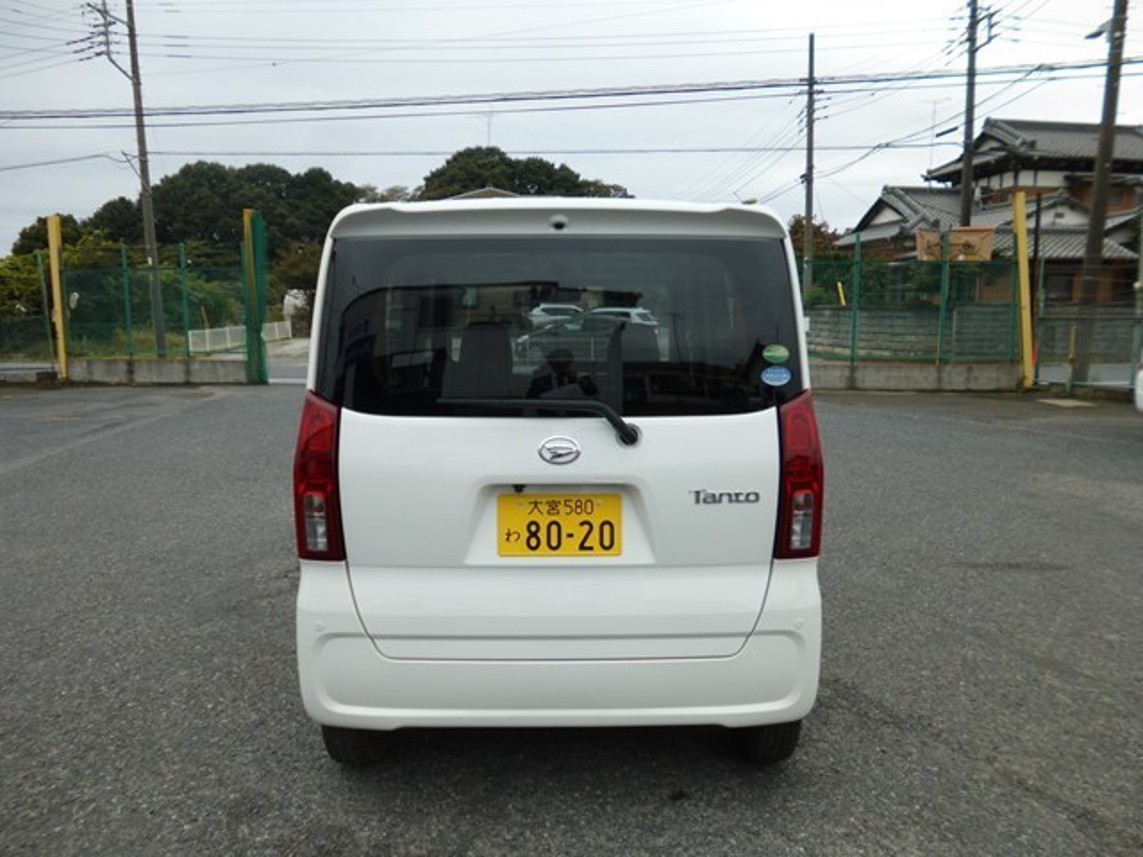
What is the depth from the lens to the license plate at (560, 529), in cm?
211.3
